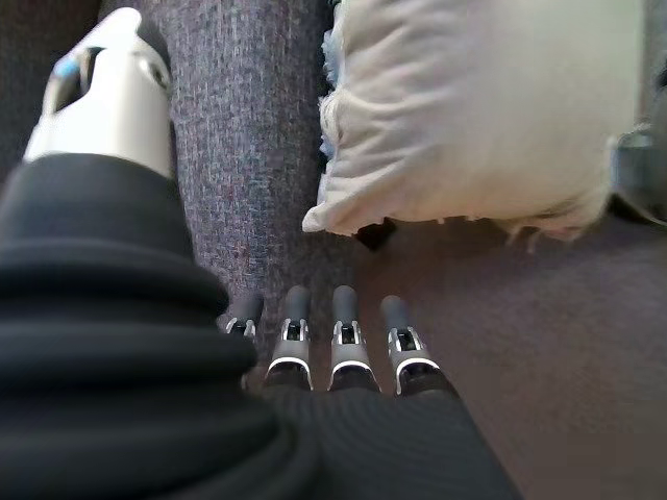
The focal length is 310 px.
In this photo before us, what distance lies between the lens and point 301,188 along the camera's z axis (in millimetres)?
297

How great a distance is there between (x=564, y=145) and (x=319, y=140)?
23.2 cm

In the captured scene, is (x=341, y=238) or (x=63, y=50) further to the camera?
(x=63, y=50)

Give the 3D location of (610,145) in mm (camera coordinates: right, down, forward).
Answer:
(311, -111, 307)

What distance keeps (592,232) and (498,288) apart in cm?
14.3

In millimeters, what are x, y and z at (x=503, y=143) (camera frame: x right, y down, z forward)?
(169, -95, 263)

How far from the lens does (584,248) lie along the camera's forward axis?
0.418m

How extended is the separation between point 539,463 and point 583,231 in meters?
0.371

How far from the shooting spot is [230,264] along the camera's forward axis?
12.80 inches

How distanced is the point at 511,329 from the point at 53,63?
0.913 m

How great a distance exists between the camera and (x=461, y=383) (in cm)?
55.5

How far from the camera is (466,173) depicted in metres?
0.271

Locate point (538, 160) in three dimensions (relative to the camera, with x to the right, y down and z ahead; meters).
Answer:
(0.220, -0.088, 0.290)

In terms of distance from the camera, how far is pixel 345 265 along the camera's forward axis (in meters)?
0.347

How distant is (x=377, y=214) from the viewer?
0.957ft

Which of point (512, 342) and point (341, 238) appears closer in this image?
point (341, 238)

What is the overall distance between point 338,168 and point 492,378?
474 mm

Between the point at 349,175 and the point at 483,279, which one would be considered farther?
the point at 483,279

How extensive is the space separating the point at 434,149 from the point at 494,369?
44.2 centimetres

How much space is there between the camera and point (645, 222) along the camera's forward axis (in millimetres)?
368

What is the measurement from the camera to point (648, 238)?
1.210ft
